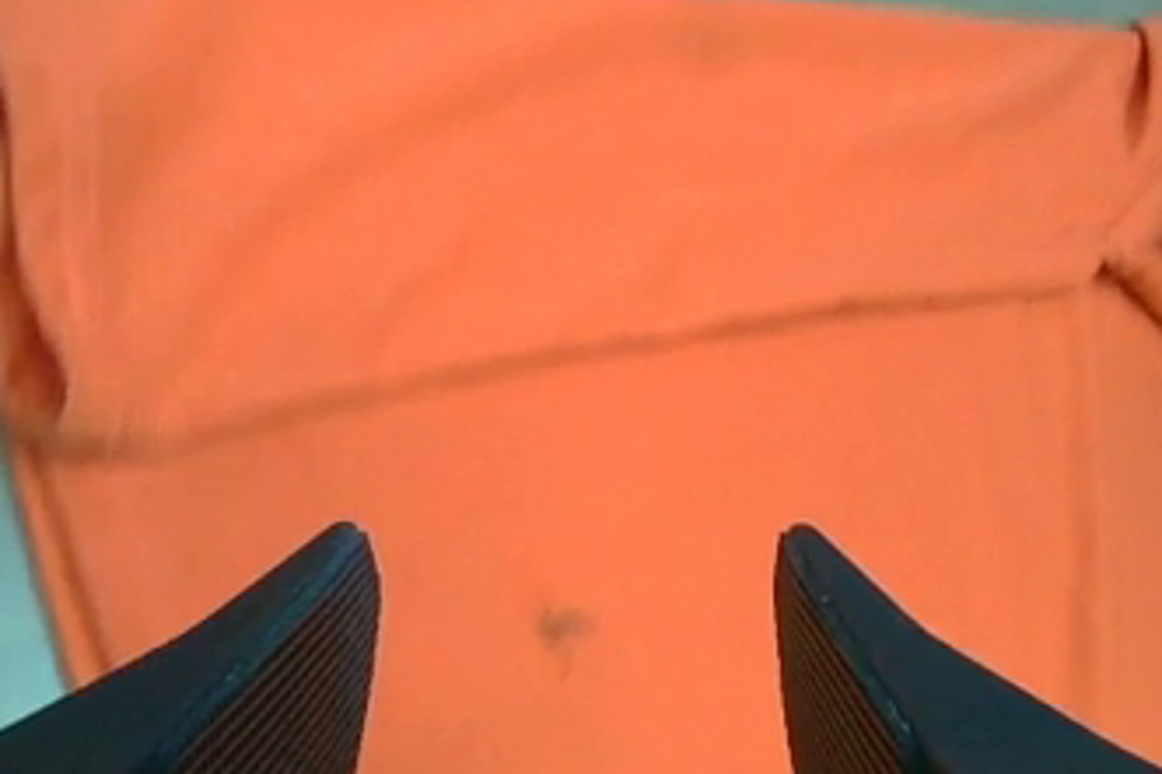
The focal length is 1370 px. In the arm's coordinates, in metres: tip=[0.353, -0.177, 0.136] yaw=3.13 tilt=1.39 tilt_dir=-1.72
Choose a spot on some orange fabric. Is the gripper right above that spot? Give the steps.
Orange fabric: pixel (558, 281)
Spot straight below the gripper: (159, 733)
Gap right in the image ≈ 0.079 m
Gap up in the image ≈ 0.116 m
Image right, in the arm's axes = (cos(yaw), sin(yaw)) = (cos(3.13), sin(3.13)) = (-1.000, 0.012)
Image up, in the arm's axes = (-sin(yaw), cos(yaw)) = (-0.012, -1.000)
Move = gap right × image right + gap up × image up = 0.079 × (-1.000, 0.012) + 0.116 × (-0.012, -1.000) = (-0.080, -0.115) m
New position = tip + move = (0.353, -0.177) + (-0.080, -0.115) = (0.273, -0.292) m
Distance to move = √((-0.080)² + (-0.115)²) = 0.140 m
Lined up (within 0.02 m)? 0.140 ≥ 0.02, so no
